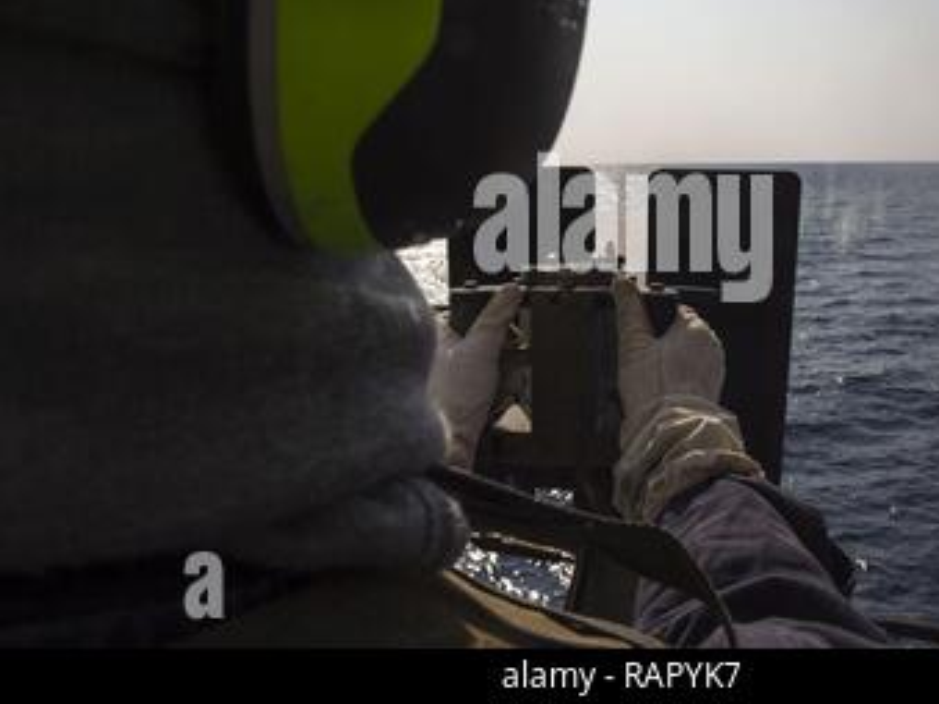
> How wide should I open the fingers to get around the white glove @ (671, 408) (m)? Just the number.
0.118
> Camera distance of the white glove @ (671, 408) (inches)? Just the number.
73.7
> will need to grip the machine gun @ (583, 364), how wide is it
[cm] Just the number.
52.8
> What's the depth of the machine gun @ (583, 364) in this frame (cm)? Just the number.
220.2
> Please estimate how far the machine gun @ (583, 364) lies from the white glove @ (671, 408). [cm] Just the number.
34.8
